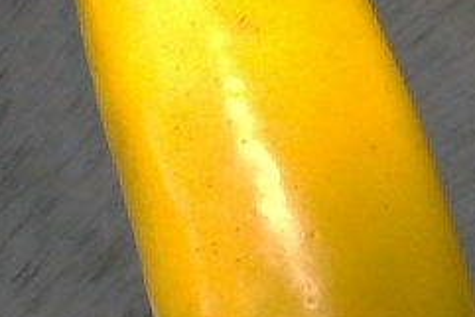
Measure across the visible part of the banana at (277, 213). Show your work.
Physical span ≈ 3.4 cm
Edge pixels: (136, 238), (441, 186)
Span in the image = √((441 − 136)² + (238 − 186)²) = 309 px
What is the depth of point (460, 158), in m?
0.189
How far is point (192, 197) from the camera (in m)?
0.080
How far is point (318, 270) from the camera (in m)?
0.075
